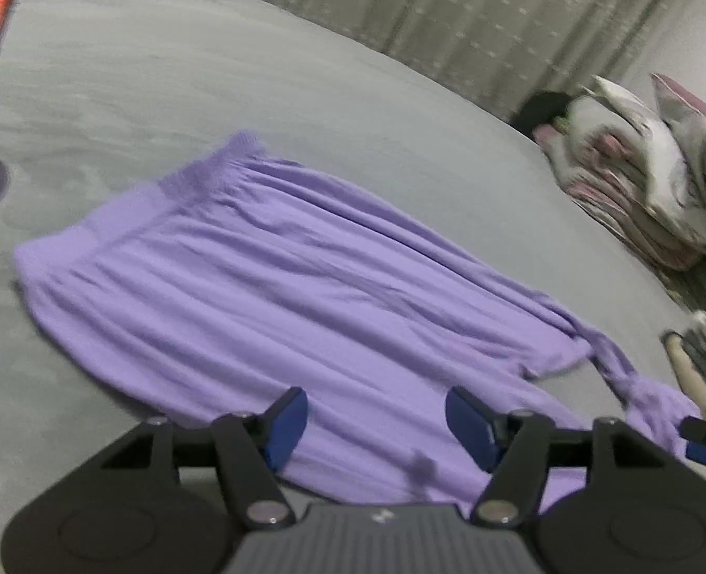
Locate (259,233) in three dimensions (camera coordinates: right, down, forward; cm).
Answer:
(-5.4, -3.1, 22.2)

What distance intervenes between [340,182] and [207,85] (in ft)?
0.777

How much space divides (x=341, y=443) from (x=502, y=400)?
10.9cm

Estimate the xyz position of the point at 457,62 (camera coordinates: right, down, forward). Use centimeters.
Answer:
(61.6, -138.9, 206.2)

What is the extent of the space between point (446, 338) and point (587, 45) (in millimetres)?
2576

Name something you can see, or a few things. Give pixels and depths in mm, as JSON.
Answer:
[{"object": "purple trousers", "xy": [280, 280], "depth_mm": 205}, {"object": "grey bed", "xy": [165, 86], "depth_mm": 340}]

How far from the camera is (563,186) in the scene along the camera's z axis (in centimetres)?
90.6

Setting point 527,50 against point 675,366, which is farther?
point 527,50

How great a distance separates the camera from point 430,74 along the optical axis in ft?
7.018

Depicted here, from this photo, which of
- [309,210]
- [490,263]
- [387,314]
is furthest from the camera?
[490,263]

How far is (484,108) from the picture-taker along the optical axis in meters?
2.194

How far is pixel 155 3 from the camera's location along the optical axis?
651 millimetres

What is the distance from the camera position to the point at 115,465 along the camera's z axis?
0.070 m

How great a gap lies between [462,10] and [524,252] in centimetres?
221.2

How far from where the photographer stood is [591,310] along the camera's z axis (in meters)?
0.412

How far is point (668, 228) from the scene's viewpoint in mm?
743

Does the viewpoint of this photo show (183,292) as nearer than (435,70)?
Yes

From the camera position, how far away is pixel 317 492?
0.450ft
